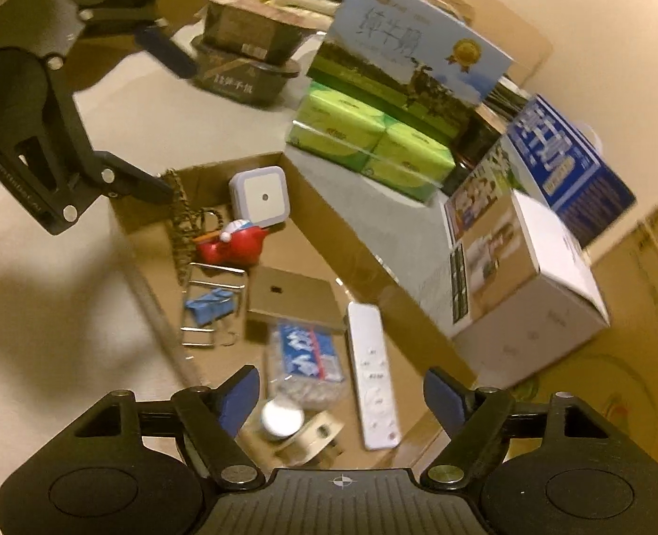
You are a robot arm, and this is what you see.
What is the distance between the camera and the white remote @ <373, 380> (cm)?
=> 31.6
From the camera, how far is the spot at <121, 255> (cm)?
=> 27.1
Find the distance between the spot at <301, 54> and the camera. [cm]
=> 58.8
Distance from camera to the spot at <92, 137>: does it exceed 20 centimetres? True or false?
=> True.
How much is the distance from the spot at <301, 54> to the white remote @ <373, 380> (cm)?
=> 58.8
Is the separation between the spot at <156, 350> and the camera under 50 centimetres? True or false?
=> True.
